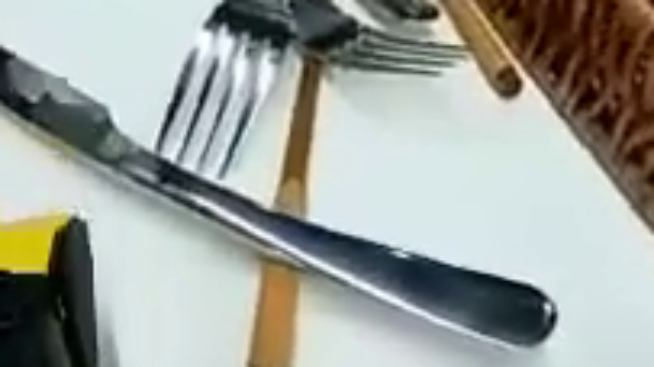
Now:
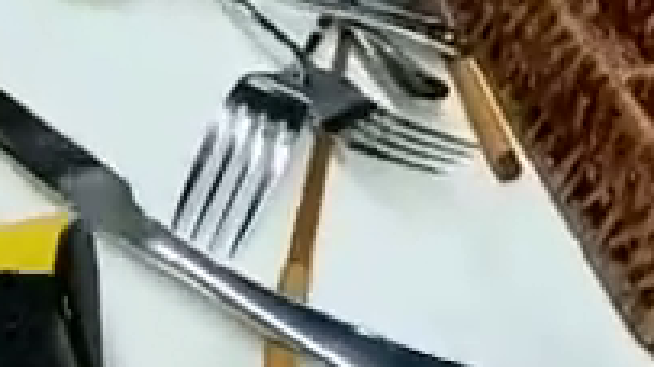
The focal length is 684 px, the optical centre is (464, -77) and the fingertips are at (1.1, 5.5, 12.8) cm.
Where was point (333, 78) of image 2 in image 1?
[319, 5]
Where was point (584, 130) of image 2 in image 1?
[583, 34]
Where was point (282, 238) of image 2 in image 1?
[274, 155]
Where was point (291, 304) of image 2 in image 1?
[289, 219]
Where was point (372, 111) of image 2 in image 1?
[361, 31]
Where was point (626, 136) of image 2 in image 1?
[628, 27]
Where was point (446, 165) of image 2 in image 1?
[441, 68]
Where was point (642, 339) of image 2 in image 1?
out of view
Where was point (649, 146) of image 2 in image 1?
out of view
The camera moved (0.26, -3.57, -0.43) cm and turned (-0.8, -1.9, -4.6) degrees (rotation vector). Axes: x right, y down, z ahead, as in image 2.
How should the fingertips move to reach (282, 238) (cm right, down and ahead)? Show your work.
In image 1: (274, 155)
Lens distortion: too large to triangulate
Depth by eye ≈ 18.6 cm
Right of the camera ≈ -5.5 cm
Down from the camera ≈ 9.6 cm
Offset = (right, down, depth) − fingertips = (-5.5, 9.6, 18.6) − (1.1, 5.5, 12.8) = (-6.6, 4.1, 5.8) cm
Between the fingers? no
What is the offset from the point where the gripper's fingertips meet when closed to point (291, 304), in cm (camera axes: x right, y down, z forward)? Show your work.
In image 1: (289, 219)
Lens distortion: too large to triangulate
Depth by eye ≈ 15.7 cm
Right of the camera ≈ -4.6 cm
Down from the camera ≈ 10.2 cm
Offset = (right, down, depth) − fingertips = (-4.6, 10.2, 15.7) − (1.1, 5.5, 12.8) = (-5.7, 4.7, 2.9) cm
Between the fingers? no
